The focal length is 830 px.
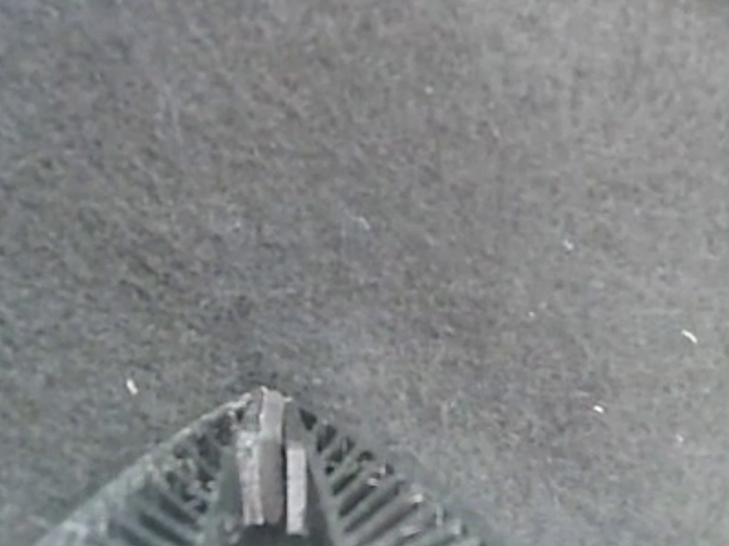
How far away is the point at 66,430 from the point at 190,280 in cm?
3.0

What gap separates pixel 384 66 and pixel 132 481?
67 mm

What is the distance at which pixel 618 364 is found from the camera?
5.13 inches

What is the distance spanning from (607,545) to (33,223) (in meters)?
0.101

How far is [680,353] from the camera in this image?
0.430 feet

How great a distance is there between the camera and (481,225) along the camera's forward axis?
126mm

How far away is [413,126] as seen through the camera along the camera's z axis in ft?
0.404

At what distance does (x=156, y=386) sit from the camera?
12.5cm

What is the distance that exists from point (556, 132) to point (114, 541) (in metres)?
0.083

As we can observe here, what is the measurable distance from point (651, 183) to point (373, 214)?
4.2 cm

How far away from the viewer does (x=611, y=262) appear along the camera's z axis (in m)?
0.128

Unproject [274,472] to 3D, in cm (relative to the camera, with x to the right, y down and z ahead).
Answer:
(-1.2, 2.8, 11.5)

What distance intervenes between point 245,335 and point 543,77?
0.058 metres

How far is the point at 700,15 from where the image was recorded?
124 mm

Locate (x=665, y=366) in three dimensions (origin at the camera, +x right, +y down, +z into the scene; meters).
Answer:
(0.046, 0.014, 0.131)

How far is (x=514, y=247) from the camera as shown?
0.416ft

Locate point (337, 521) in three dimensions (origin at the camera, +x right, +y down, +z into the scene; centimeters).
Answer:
(-0.3, 2.9, 9.8)

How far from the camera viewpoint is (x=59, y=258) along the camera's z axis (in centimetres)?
12.1
